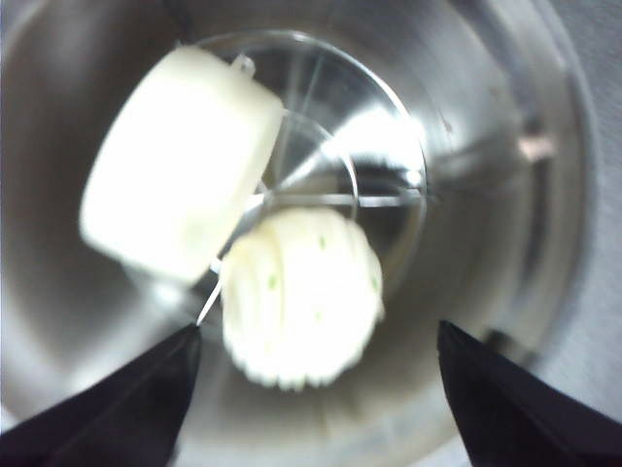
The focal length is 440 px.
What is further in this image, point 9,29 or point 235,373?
point 235,373

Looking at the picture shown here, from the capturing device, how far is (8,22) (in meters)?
0.128

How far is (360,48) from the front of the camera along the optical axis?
0.218 m

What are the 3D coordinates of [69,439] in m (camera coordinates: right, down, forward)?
(-0.040, 0.033, 0.070)

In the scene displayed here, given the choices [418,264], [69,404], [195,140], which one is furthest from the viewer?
[418,264]

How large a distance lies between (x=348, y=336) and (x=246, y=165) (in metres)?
0.065

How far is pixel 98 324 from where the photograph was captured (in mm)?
166

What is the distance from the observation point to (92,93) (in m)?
0.152

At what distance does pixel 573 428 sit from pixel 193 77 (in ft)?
0.360

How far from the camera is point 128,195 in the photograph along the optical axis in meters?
0.110

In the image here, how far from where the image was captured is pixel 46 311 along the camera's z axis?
148mm

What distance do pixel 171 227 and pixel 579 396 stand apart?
27.2 cm

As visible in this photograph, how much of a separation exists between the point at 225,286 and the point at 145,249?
3.3cm

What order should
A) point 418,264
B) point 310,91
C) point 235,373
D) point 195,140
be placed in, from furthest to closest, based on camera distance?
point 418,264 > point 310,91 > point 235,373 > point 195,140

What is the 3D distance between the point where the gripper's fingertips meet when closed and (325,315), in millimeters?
16

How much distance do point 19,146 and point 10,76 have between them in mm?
21

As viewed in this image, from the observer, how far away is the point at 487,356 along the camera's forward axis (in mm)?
99

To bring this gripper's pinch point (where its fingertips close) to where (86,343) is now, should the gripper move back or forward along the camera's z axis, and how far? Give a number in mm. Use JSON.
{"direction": "forward", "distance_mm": 36}

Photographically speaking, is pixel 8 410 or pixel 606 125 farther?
pixel 606 125

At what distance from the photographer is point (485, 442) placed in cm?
9.5

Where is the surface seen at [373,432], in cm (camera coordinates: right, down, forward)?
(2.1, 7.7, 16.8)

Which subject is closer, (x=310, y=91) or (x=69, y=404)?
(x=69, y=404)

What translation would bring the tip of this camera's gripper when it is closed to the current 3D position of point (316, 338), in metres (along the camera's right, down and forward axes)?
(-0.002, 0.004, 0.016)

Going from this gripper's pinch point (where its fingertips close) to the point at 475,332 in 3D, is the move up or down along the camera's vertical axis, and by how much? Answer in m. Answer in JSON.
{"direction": "down", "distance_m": 0.027}

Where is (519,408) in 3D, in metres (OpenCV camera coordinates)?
(0.037, 0.032, 0.080)

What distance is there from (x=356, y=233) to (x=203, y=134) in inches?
2.72

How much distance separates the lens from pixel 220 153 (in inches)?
4.36
